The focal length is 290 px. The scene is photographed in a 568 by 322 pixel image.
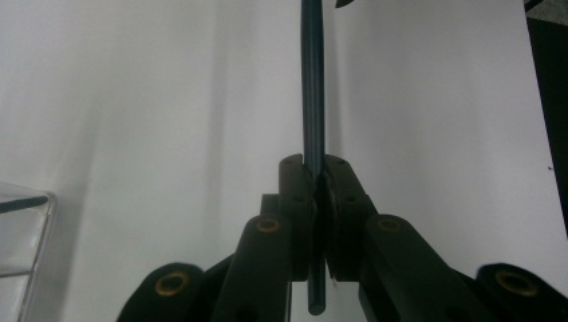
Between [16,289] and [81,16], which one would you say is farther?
[81,16]

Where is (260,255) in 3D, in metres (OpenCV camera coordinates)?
(-0.005, 0.020, 0.060)

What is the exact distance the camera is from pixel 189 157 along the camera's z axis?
0.566 ft

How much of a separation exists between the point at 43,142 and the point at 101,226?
2.58 inches

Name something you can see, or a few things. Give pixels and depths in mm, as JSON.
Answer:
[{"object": "brush", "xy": [312, 86], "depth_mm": 82}]

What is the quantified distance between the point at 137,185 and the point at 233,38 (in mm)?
113

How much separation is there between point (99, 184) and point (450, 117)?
216mm

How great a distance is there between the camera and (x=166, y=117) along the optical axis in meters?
0.180

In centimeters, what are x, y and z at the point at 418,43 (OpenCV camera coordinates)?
(9.1, -7.9, 19.5)

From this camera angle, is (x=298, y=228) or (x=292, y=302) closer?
(x=298, y=228)

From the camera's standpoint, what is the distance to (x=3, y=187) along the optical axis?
0.167 meters

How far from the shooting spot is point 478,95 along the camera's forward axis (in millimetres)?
186

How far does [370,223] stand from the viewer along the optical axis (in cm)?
7.1

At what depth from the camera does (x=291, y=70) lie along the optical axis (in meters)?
0.189

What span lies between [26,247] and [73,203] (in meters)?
0.029

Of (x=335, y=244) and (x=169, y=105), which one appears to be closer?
(x=335, y=244)

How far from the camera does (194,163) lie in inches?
6.75

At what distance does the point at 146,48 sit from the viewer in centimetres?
19.3
